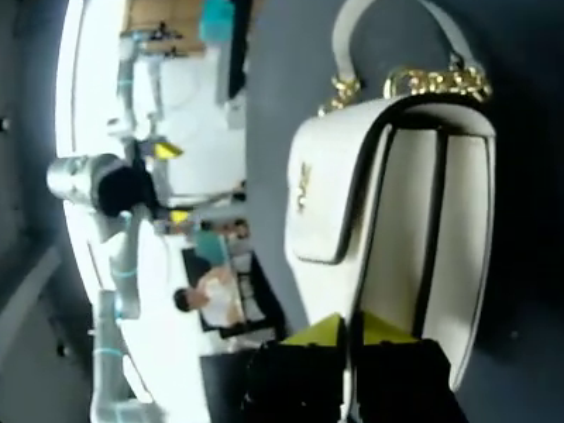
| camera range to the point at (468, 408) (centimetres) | 13.6 |
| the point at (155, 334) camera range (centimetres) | 324.4 |
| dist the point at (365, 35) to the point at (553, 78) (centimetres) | 17.4 |
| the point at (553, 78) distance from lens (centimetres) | 7.8 |
